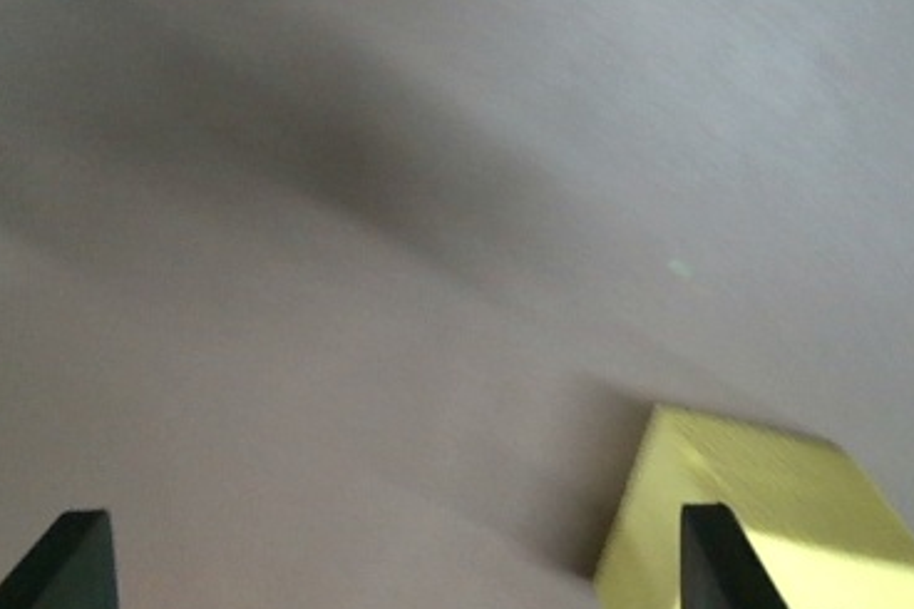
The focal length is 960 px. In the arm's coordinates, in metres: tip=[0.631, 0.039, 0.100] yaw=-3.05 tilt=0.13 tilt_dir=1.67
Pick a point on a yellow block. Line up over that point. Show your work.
Yellow block: pixel (840, 555)
Going straight down, the gripper lands at: (419, 294)
Error right in the picture ≈ 0.099 m
Error up in the picture ≈ -0.044 m
Picture right, in the arm's axes = (cos(yaw), sin(yaw)) = (cos(-3.05), sin(-3.05)) = (-0.996, -0.091)
Picture up, in the arm's axes = (-sin(yaw), cos(yaw)) = (0.091, -0.996)
Move = error right × picture right + error up × picture up = 0.099 × (-0.996, -0.091) + (-0.044) × (0.091, -0.996) = (-0.103, 0.035) m
New position = tip + move = (0.631, 0.039) + (-0.103, 0.035) = (0.528, 0.074) m
Distance to move = √((-0.103)² + 0.035²) = 0.109 m
Lined up before the move (within 0.02 m)? 0.109 ≥ 0.02, so no
